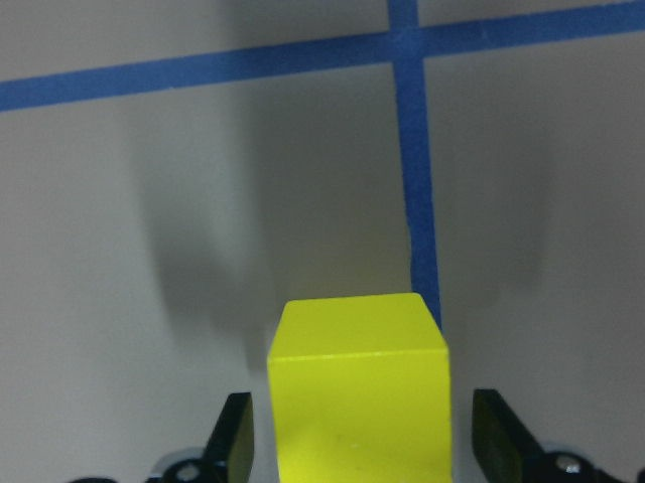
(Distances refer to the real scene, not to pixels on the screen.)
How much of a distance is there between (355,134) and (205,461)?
11.1cm

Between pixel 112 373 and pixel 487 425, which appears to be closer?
pixel 487 425

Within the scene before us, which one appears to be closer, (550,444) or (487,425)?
(487,425)

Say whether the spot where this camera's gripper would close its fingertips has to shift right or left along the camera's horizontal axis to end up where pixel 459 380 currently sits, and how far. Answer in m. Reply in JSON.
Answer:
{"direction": "right", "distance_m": 0.039}

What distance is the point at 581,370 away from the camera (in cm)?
17.9

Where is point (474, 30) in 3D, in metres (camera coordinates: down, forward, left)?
(-0.071, 0.156, -0.050)

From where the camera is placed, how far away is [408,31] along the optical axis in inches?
6.16

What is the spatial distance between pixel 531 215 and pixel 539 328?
0.043 meters

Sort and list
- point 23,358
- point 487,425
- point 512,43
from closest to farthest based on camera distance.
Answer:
point 487,425 → point 512,43 → point 23,358

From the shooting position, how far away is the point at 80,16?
6.17 inches

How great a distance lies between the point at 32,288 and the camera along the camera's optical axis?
176mm

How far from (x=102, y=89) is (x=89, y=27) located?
0.066 ft

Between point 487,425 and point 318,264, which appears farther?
point 318,264

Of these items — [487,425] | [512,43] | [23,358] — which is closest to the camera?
[487,425]

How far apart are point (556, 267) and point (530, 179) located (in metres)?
0.034

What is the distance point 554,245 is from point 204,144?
0.131 meters

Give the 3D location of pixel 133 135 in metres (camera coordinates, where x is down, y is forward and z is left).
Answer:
(-0.038, 0.164, 0.067)

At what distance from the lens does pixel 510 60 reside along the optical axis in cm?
15.8

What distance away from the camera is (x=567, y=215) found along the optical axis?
0.550ft

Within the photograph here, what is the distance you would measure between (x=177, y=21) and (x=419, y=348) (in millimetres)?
131

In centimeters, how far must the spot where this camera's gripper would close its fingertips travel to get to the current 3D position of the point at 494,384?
5.7

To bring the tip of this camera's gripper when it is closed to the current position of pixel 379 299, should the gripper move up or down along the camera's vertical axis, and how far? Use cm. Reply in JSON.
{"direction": "up", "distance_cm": 3.7}

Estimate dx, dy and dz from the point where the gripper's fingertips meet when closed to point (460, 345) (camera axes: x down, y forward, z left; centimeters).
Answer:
(-1.8, 1.8, -3.9)

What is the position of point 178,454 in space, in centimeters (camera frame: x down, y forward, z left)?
(8.5, 18.8, 5.9)

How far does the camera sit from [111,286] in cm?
17.6

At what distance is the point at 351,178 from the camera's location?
0.166m

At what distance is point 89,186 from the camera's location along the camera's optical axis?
0.168 m
